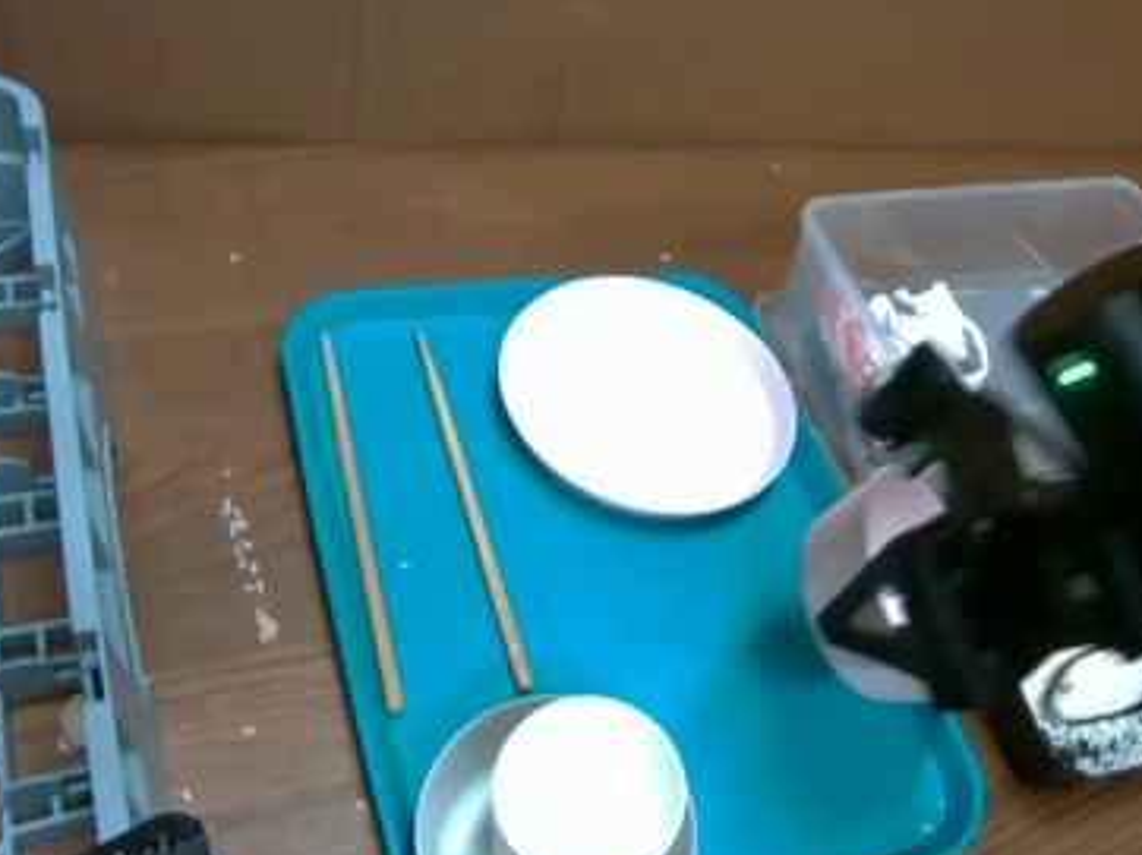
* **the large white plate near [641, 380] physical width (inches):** 7.3
